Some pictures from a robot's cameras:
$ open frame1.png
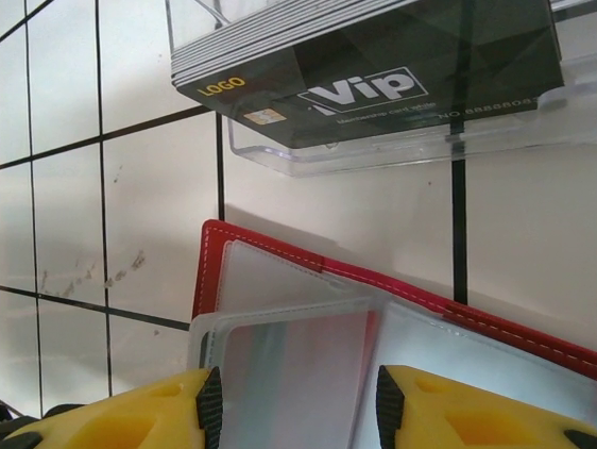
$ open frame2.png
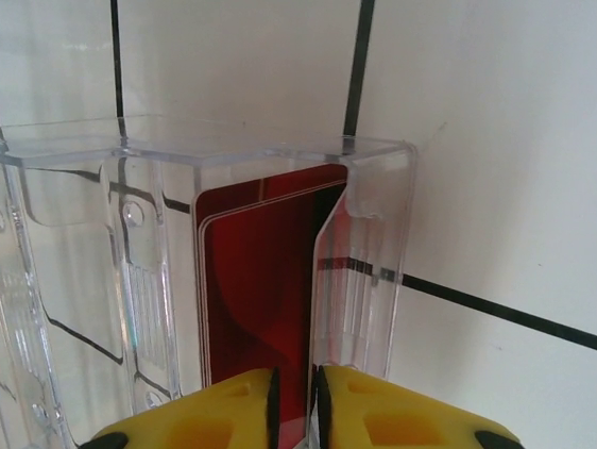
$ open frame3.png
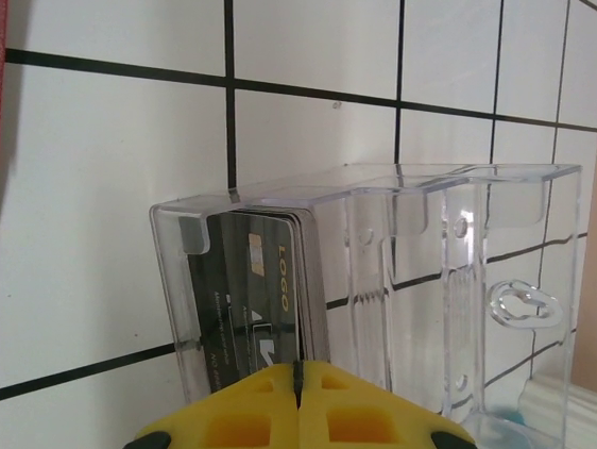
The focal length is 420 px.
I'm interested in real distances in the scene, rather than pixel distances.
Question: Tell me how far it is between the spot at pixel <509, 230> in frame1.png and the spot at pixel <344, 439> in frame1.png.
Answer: roughly 8.1 centimetres

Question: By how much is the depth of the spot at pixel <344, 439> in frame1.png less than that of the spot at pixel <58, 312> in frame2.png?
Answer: 10.9 centimetres

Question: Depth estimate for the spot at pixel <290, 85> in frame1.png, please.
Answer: roughly 10.4 centimetres

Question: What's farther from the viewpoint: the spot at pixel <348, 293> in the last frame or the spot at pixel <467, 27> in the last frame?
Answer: the spot at pixel <467, 27> in the last frame

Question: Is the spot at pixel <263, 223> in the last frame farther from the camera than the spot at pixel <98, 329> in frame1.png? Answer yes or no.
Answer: no

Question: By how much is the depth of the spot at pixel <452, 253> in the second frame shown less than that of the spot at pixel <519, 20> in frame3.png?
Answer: 17.1 centimetres

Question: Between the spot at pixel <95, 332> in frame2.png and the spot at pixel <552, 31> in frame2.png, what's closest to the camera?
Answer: the spot at pixel <552, 31> in frame2.png

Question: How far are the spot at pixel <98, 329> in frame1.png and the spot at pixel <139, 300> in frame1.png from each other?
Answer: roughly 5.0 centimetres

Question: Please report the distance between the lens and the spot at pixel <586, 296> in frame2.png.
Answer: roughly 10.3 centimetres

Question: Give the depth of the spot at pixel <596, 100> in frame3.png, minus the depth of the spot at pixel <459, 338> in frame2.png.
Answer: 26.7 centimetres

